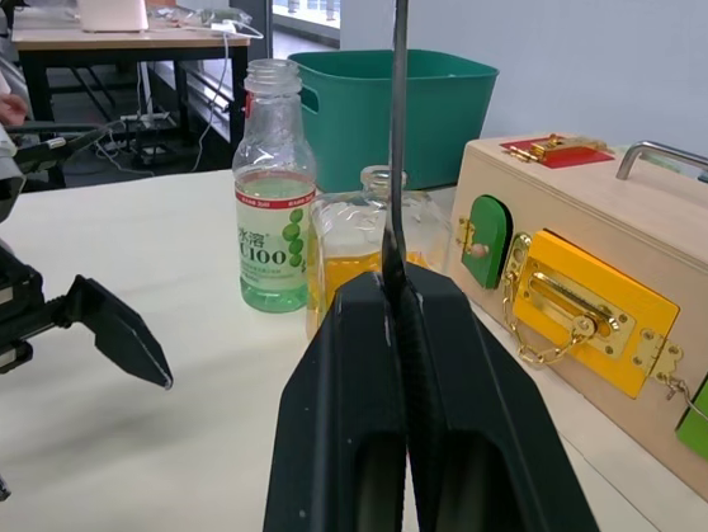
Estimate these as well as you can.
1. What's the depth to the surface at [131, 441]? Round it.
about 0.30 m
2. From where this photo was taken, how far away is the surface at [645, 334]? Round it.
about 0.30 m
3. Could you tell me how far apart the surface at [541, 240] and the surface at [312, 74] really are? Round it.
about 0.33 m
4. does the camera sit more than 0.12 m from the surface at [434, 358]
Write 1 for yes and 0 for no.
0
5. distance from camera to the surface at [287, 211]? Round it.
about 0.37 m
